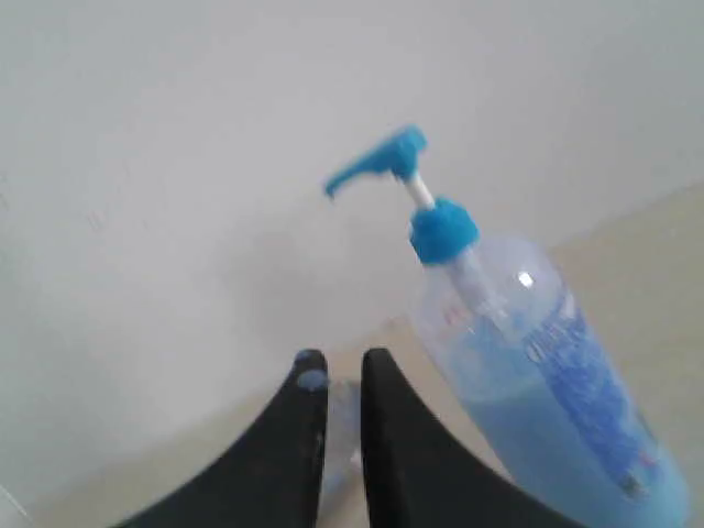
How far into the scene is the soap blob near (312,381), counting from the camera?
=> 10.4cm
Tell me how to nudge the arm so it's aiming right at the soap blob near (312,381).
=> 0.7cm to the left / 1.1cm up
